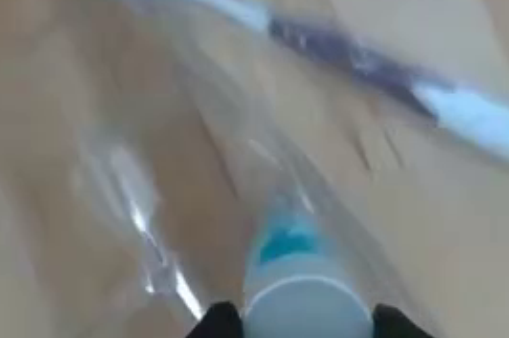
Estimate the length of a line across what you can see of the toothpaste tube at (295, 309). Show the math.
Real size ≈ 2.0 cm
Edge pixels: (243, 309), (368, 309)
Apparent size = 368 − 243 = 125 px
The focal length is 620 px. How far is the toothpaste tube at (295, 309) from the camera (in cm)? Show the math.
Depth = focal length × real size ÷ apparent size = 620 × 2.0 ÷ 125 = 9.9 cm
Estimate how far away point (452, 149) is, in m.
0.200
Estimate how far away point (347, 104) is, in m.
0.201
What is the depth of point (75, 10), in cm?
20.6
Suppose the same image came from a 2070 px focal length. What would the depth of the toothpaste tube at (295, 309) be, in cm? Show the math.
Depth = focal length × real size ÷ apparent size = 2070 × 2.0 ÷ 125 = 33.1 cm
